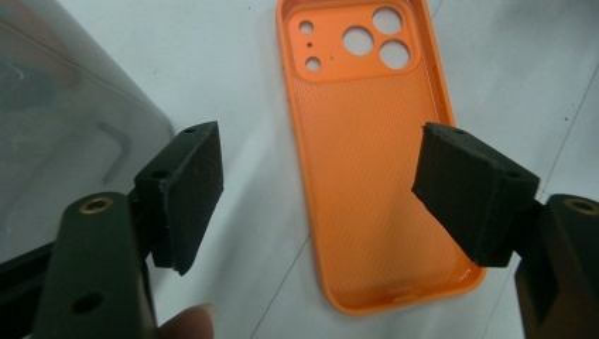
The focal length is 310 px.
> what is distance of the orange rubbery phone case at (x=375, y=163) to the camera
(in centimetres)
The camera is 14.8 centimetres from the orange rubbery phone case at (x=375, y=163).
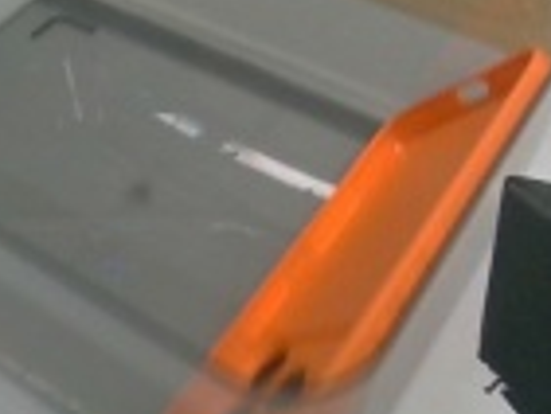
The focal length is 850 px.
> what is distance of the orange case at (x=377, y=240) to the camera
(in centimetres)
The camera is 27.5 centimetres from the orange case at (x=377, y=240).
